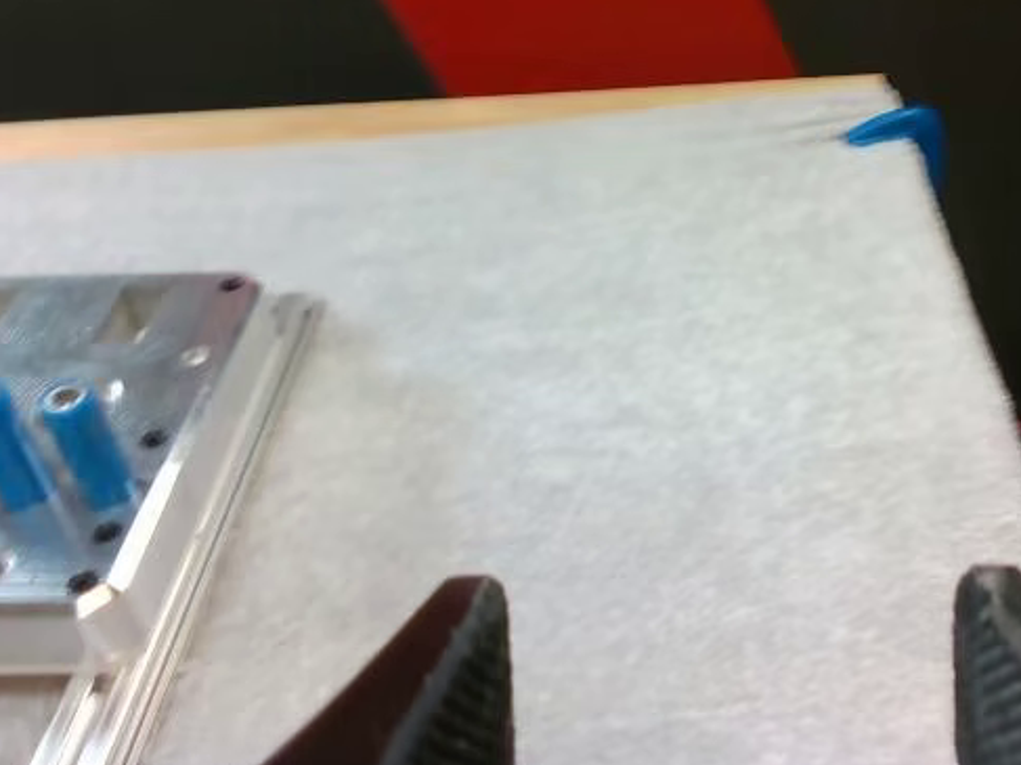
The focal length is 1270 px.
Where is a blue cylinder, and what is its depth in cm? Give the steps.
Location: (72, 411)
Edge pixels: (58, 386), (117, 504)
Apparent size = √((117 - 58)² + (504 - 386)²) = 132 px
Physical size ≈ 4.6 cm
Depth = focal length × physical size / apparent size = 1270 × 4.6 / 132 = 44.3 cm
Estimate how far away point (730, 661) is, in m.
0.455
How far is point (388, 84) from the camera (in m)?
1.134
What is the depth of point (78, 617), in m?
0.422
